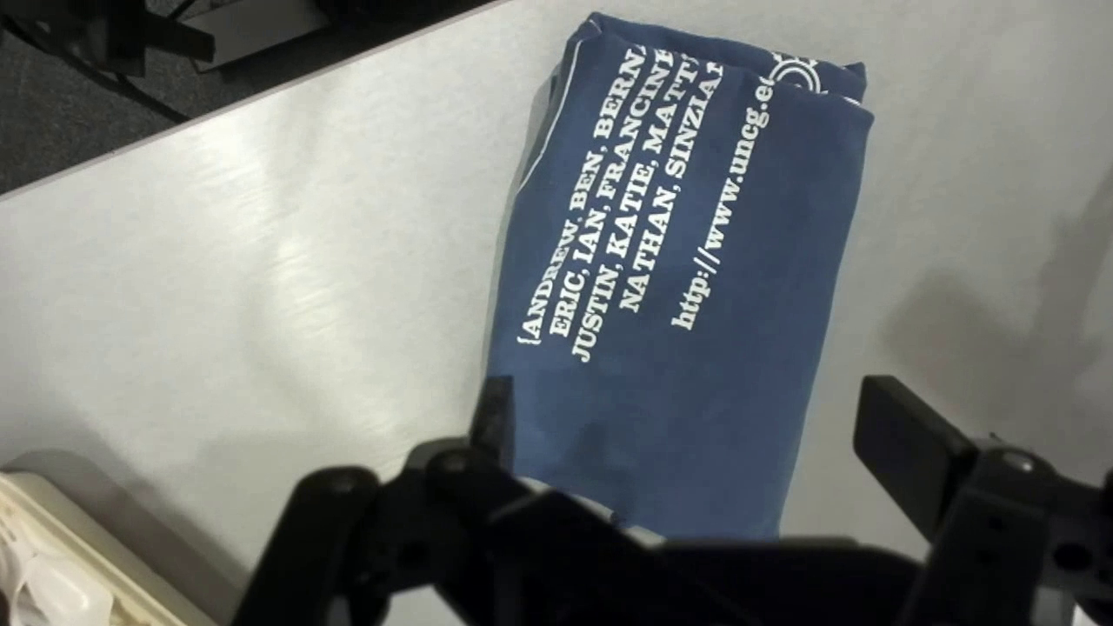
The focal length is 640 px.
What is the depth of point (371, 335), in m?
0.346
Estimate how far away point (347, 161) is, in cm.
31.9
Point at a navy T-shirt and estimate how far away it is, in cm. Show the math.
Position in the image: (685, 201)
Edges: (613, 509), (723, 40)
Apparent span = √((723 - 613)² + (509 - 40)²) = 482 px
True span ≈ 24.8 cm
Depth = focal length × true span / apparent span = 640 × 24.8 / 482 = 32.9 cm
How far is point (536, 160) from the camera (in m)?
0.294
